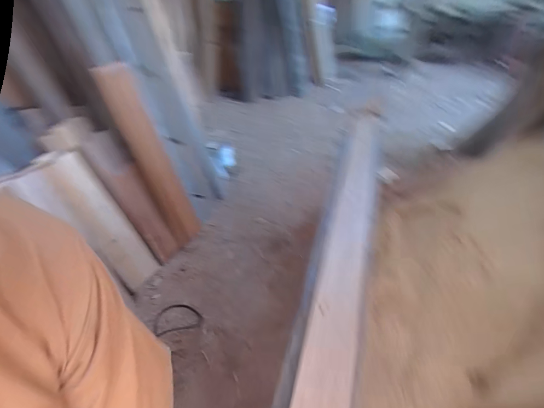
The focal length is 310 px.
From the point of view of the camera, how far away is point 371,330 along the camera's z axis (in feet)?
3.11

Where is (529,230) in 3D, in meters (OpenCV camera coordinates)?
(0.926, 0.095, 1.104)

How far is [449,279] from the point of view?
37.03 inches

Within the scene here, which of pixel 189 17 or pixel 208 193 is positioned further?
pixel 189 17

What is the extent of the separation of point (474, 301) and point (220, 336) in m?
1.00

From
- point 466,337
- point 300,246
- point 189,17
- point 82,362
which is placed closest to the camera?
point 82,362

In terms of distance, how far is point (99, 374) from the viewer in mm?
239

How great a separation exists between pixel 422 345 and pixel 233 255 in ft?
3.68

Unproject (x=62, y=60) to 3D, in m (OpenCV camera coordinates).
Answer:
(-0.864, -0.591, 1.268)

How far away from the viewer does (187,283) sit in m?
1.63

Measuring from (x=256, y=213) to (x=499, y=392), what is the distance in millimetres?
1452

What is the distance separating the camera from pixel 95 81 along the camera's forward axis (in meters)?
1.29

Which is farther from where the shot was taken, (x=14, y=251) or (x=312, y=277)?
(x=312, y=277)

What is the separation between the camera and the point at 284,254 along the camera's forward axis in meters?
1.76

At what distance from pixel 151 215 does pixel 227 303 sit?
60.2 cm

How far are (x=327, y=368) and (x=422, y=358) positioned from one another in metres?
0.42

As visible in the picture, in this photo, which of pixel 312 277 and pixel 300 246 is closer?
pixel 312 277

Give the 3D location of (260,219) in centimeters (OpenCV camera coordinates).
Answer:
(-7.2, 9.6, 196.7)

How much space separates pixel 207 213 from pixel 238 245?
28.4cm

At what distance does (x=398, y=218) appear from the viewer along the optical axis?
4.669ft

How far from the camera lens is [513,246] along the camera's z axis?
1.10m

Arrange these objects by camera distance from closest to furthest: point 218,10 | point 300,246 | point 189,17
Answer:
point 300,246 → point 218,10 → point 189,17

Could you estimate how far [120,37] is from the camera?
1.24 m
